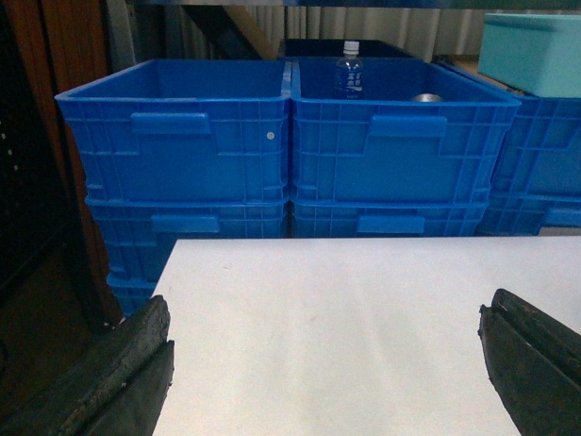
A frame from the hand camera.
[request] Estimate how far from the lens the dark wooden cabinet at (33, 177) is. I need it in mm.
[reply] Approx. 839 millimeters.
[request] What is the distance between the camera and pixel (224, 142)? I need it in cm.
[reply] Approx. 53.0 centimeters.
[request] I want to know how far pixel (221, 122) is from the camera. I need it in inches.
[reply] Approx. 20.3 inches.
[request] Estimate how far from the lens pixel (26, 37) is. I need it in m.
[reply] Approx. 0.786 meters.
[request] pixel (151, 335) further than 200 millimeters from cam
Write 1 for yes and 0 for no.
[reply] 0
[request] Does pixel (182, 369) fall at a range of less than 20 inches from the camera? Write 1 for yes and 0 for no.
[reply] 1
